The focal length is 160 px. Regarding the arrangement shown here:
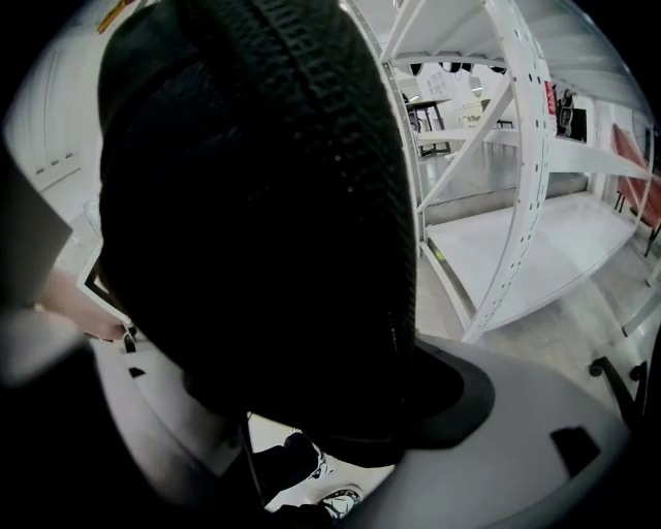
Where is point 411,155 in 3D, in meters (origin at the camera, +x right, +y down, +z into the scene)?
(0.350, -0.452, 0.559)

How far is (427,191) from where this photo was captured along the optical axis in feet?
2.196

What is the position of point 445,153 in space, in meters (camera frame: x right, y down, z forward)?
(1.617, -1.498, 1.649)

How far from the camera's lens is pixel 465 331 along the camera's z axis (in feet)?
1.341

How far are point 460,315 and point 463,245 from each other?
0.333 m

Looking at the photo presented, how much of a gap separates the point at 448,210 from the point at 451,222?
7.1cm

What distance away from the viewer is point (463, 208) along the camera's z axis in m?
0.700

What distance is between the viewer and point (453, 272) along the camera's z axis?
553 millimetres

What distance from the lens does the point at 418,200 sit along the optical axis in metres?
0.681

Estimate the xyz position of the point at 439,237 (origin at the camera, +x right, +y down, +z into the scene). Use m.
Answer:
(0.555, -0.114, 0.700)

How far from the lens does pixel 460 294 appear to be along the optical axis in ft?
1.633

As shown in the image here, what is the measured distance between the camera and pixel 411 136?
51.1cm

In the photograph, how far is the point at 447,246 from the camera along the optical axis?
0.637 m

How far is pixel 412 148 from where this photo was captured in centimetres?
53.9
